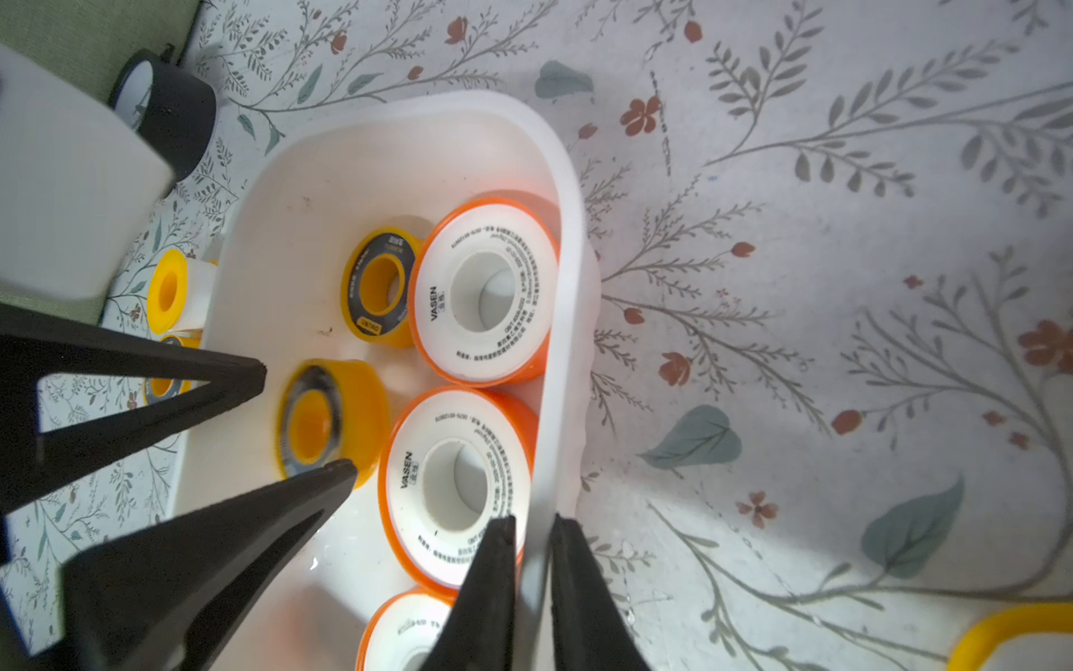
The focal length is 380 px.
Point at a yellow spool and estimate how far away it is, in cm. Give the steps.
Pixel: (381, 259)
Endpoints: (374, 343), (384, 227)
Size in pixels = sqrt((384 - 374)^2 + (343 - 227)^2) = 116 px
Real size ≈ 5.3 cm
Depth = focal length * real size / size in pixels = 380 * 5.3 / 116 = 17.4 cm
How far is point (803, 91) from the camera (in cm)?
13.6
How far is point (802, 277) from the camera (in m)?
0.129
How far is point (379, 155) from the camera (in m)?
0.157
